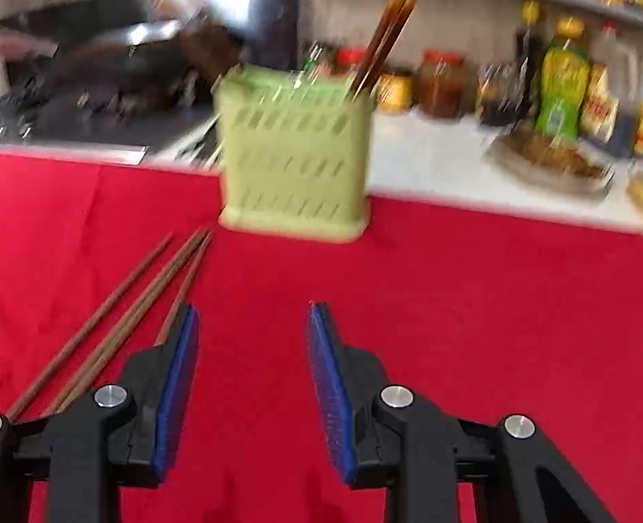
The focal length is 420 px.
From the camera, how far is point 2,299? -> 27.7 cm
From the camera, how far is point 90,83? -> 58.7 cm
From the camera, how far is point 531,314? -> 31.4 cm
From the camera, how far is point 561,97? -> 67.9 cm
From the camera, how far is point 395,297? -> 32.7 cm
